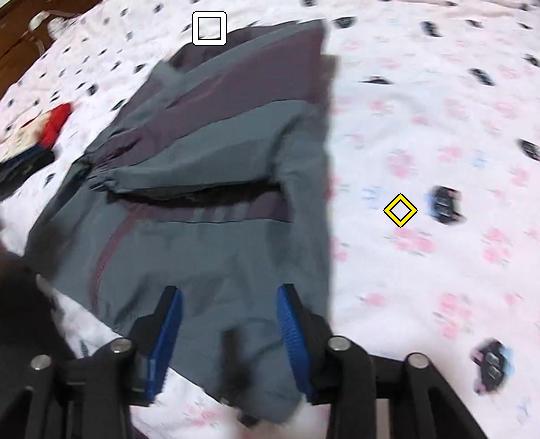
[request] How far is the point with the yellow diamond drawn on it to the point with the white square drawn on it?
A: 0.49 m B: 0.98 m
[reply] A
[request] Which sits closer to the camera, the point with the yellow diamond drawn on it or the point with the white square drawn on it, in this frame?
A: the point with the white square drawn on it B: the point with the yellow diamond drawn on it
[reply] B
